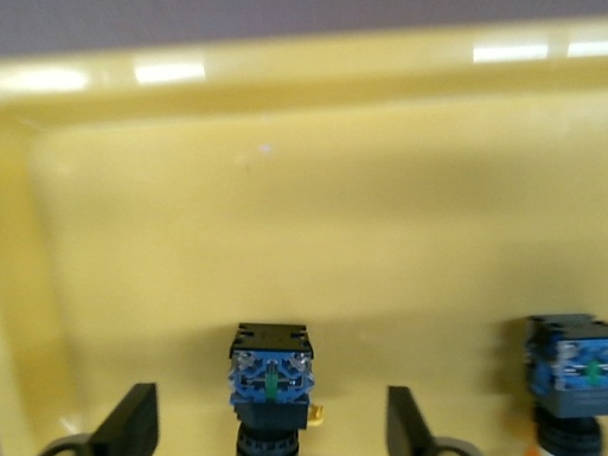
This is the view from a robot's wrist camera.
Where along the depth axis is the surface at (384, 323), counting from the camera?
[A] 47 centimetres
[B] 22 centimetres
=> [B] 22 centimetres
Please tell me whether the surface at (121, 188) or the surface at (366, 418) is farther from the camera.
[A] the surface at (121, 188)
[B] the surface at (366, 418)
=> [B] the surface at (366, 418)
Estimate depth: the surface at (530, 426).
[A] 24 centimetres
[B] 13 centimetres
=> [A] 24 centimetres
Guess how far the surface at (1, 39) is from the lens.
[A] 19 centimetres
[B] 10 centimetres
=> [A] 19 centimetres
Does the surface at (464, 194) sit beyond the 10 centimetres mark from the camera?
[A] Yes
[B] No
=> [A] Yes
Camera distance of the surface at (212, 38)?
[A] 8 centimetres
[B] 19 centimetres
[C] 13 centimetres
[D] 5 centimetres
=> [B] 19 centimetres
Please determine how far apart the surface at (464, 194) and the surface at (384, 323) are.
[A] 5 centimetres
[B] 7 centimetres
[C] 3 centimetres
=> [B] 7 centimetres
